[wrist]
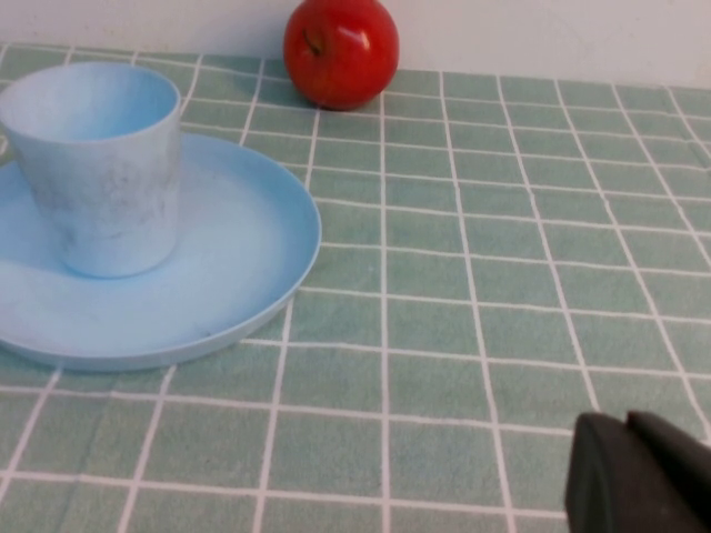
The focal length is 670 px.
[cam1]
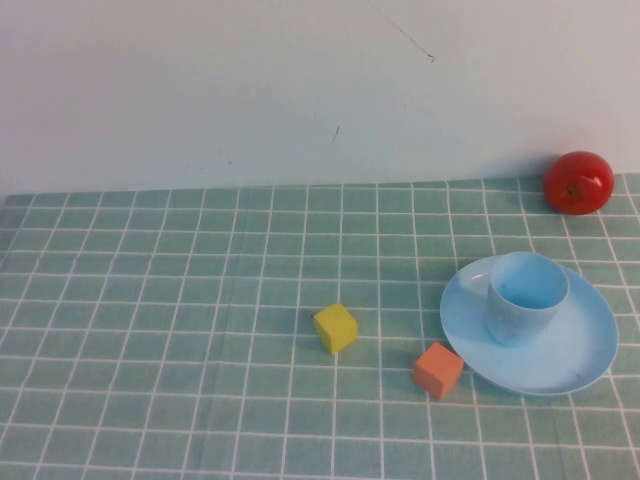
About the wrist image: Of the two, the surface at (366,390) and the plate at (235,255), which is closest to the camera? The surface at (366,390)
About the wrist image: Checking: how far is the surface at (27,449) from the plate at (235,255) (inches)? 5.6 inches
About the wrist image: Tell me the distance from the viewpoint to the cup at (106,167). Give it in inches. 11.6 inches
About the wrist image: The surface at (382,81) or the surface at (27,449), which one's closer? The surface at (27,449)
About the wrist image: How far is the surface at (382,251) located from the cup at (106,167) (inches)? 6.5 inches
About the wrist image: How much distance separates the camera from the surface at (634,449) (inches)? 3.8 inches
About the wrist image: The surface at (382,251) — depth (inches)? 15.5 inches
